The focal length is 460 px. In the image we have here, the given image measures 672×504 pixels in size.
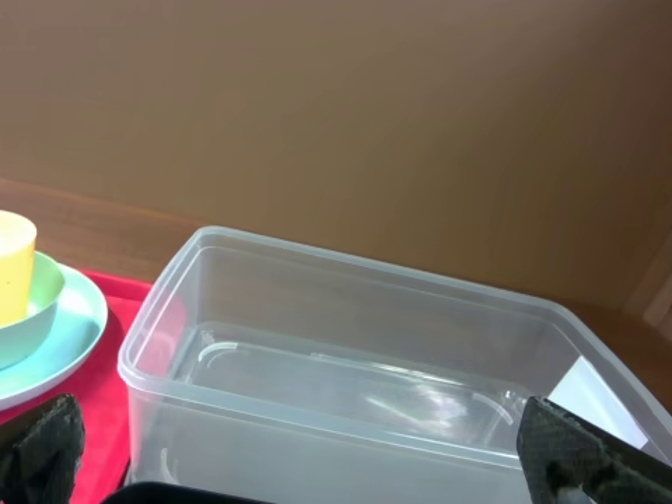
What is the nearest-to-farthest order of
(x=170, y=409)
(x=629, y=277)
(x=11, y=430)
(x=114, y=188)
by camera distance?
(x=11, y=430), (x=170, y=409), (x=114, y=188), (x=629, y=277)

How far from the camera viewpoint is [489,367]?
0.414 metres

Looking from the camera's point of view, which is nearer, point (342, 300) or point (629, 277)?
point (342, 300)

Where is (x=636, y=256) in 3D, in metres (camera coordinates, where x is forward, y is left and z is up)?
(0.653, -0.410, -0.007)

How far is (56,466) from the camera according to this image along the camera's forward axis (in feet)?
0.267

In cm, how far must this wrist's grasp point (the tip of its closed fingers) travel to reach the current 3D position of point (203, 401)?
12.1

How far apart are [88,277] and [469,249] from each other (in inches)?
18.63

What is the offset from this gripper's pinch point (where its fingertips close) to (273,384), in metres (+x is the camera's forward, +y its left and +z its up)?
(0.266, 0.043, -0.071)

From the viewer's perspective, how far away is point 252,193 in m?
0.591

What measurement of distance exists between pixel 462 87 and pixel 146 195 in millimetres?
420

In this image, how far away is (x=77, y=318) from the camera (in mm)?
350

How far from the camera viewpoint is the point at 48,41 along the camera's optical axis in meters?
0.499

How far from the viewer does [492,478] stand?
0.733ft

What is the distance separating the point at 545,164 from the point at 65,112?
23.71 inches

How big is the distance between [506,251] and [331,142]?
0.284 meters

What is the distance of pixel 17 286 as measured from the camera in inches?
11.19

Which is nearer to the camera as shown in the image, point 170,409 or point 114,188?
point 170,409

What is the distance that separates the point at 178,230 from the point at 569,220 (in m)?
0.511

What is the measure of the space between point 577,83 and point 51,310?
23.15 inches

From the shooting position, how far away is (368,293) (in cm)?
37.6

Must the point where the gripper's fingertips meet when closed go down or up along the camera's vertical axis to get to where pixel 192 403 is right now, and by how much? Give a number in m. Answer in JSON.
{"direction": "down", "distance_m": 0.034}

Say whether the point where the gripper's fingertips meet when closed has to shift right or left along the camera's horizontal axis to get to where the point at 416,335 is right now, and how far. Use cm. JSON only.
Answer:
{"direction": "right", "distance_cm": 7.6}

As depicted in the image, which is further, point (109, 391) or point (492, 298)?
point (492, 298)

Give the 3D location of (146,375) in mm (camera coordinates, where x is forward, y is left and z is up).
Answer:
(199, 86, -56)

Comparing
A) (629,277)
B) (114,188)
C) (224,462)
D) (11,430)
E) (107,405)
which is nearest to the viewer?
(11,430)

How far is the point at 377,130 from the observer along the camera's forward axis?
561mm

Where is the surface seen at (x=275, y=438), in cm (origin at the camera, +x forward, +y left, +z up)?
(21.5, 2.9, -8.9)
